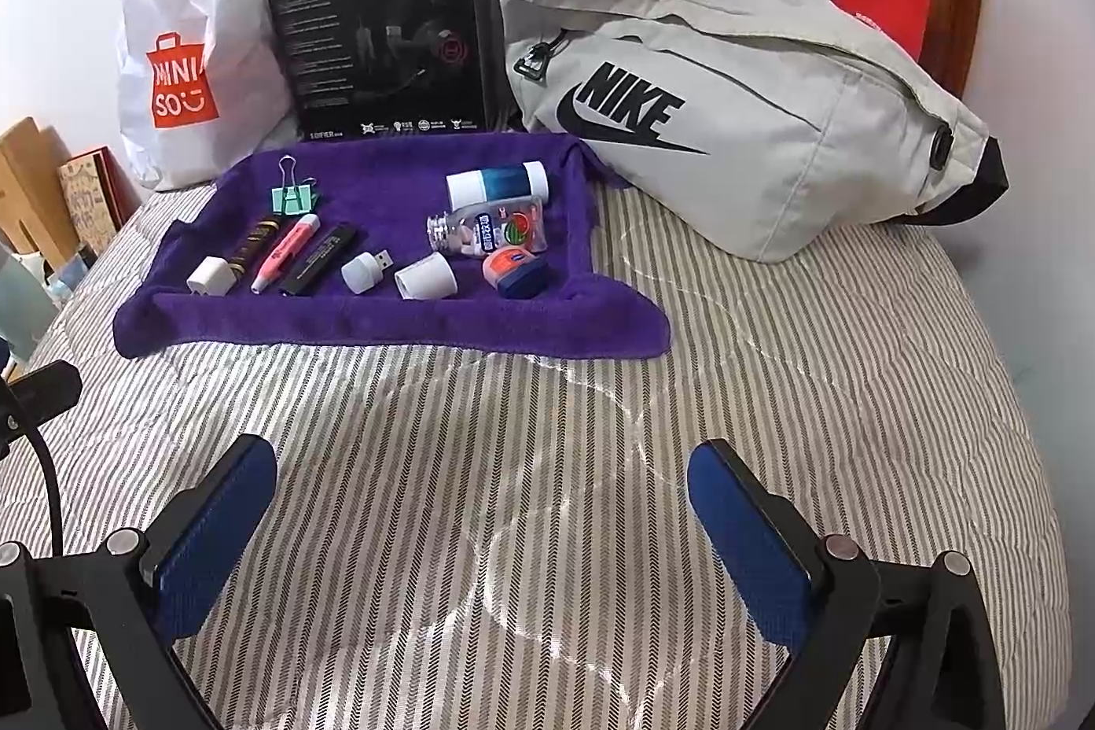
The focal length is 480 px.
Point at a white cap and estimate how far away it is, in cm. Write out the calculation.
Pixel: (361, 274)
Endpoints: (346, 284), (388, 256)
Apparent size = sqrt((388 - 346)^2 + (284 - 256)^2) = 50 px
Actual size ≈ 3.6 cm
Depth = focal length * actual size / apparent size = 480 * 3.6 / 50 = 34.6 cm
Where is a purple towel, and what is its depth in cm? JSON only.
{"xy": [383, 186], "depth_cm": 42.4}
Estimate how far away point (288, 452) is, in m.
0.255
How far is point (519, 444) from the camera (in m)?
0.249
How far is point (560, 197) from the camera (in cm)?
37.9
